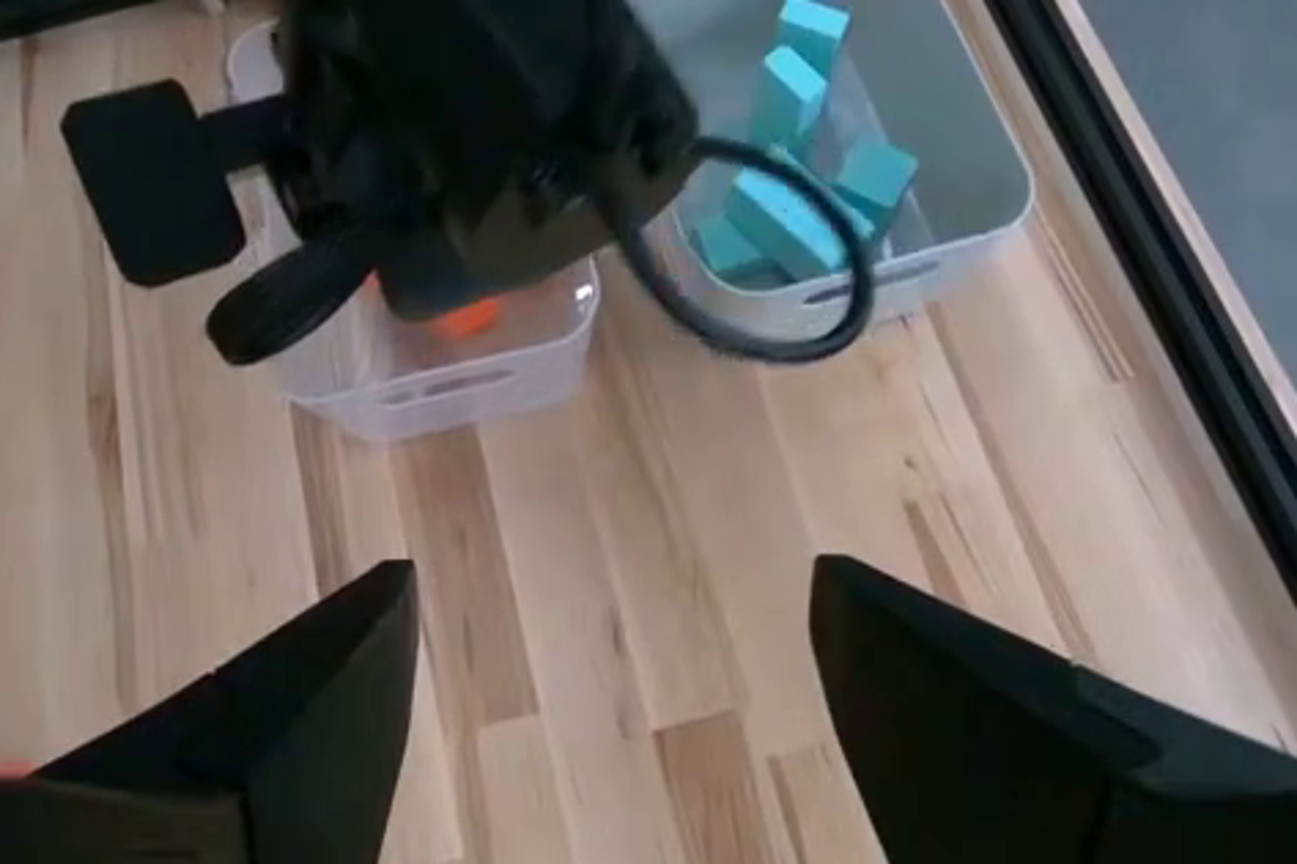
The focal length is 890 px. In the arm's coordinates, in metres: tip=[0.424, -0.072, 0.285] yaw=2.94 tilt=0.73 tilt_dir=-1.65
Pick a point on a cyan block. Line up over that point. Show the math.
Cyan block: at (793, 86)
Going straight down, the gripper lands at: (640, 727)
Gap right in the image ≈ 0.078 m
Gap up in the image ≈ 0.272 m
Image right, in the arm's axes = (cos(yaw), sin(yaw)) = (cos(2.94), sin(2.94)) = (-0.980, 0.200)
Image up, in the arm's axes = (-sin(yaw), cos(yaw)) = (-0.200, -0.980)
Move = gap right × image right + gap up × image up = 0.078 × (-0.980, 0.200) + 0.272 × (-0.200, -0.980) = (-0.131, -0.251) m
New position = tip + move = (0.424, -0.072) + (-0.131, -0.251) = (0.293, -0.323) m
Length of the move = √((-0.131)² + (-0.251)²) = 0.283 m
Lined up to begin with (within 0.02 m)? 0.283 ≥ 0.02, so no
